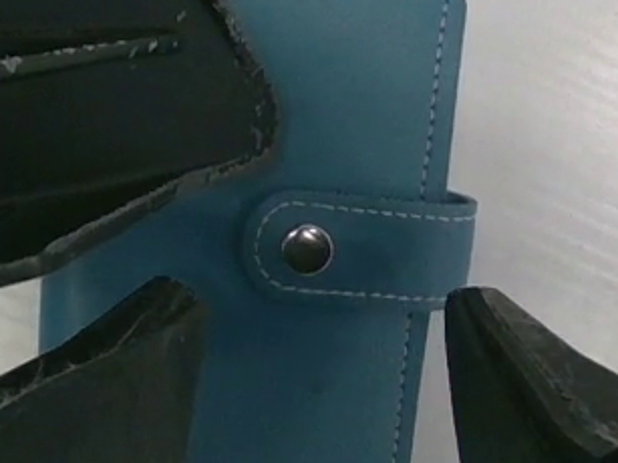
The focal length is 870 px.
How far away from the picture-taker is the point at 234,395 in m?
0.170

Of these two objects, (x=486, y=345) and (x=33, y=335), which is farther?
(x=33, y=335)

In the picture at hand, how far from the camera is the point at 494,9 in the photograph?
0.574 ft

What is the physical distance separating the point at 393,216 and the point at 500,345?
0.057m

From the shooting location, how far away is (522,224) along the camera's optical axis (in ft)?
0.613

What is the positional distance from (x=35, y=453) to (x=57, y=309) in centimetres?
8.6

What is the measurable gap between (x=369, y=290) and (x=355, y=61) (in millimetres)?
44

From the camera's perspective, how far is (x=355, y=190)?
0.541 ft

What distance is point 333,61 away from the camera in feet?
0.525

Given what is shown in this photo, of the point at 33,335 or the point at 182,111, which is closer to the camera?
the point at 182,111

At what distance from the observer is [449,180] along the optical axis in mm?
182

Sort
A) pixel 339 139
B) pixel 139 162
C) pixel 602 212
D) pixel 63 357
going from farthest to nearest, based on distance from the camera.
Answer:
pixel 602 212 → pixel 339 139 → pixel 139 162 → pixel 63 357

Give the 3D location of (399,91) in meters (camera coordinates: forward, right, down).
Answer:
(0.163, 0.017, -0.027)

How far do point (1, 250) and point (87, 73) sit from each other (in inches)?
1.14

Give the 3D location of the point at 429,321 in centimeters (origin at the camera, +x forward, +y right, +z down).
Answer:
(18.8, 2.6, 1.9)

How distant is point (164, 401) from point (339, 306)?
0.053 m

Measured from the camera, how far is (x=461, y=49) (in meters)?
0.165

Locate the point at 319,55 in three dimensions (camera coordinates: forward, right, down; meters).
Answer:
(0.159, 0.002, -0.033)

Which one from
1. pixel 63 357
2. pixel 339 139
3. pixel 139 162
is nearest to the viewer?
pixel 63 357

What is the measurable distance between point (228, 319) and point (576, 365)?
7.8 centimetres

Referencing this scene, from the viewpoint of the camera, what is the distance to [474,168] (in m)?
0.183

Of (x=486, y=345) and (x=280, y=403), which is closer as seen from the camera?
(x=486, y=345)

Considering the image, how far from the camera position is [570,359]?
0.345ft
